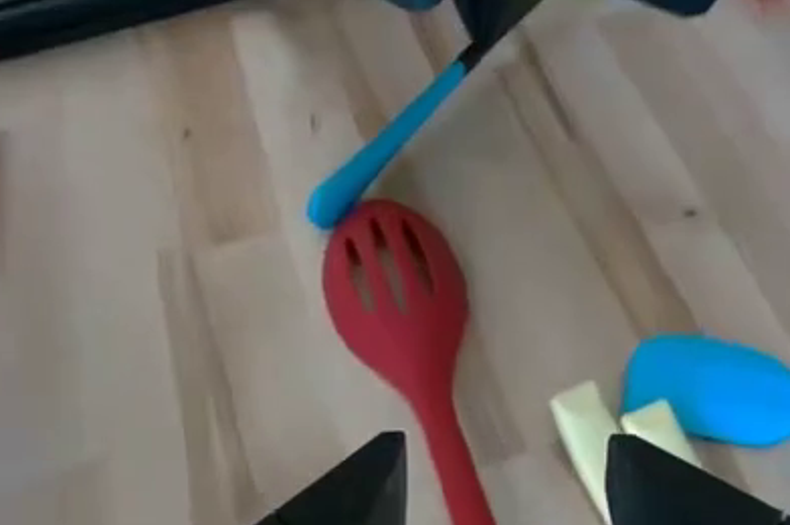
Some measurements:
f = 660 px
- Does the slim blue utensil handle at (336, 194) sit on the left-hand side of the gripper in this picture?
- Yes
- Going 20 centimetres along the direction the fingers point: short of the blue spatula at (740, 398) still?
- No
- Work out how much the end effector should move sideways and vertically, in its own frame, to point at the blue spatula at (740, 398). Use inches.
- Right: 3.8 inches and down: 1.7 inches
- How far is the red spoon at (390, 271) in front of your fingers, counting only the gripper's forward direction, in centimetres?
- 15.6 centimetres
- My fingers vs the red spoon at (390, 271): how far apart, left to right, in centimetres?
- Left: 3.3 centimetres
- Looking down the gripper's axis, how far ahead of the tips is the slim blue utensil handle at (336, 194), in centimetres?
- 17.9 centimetres
